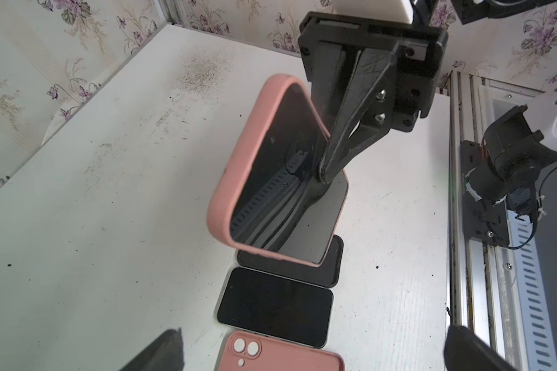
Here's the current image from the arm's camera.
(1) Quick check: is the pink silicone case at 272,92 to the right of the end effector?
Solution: No.
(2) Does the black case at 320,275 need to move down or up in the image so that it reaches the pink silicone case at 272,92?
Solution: Up.
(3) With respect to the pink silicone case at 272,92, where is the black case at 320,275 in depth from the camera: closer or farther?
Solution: Farther.
